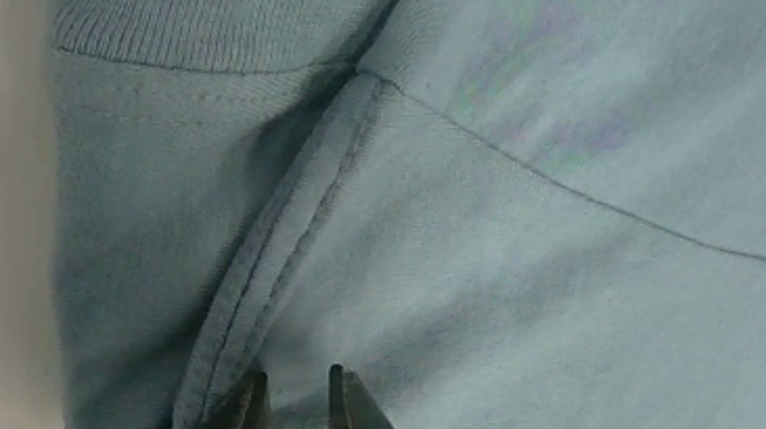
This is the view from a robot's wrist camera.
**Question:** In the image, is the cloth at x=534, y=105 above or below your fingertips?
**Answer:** above

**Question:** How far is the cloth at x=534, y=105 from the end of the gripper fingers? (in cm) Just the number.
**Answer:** 7.6

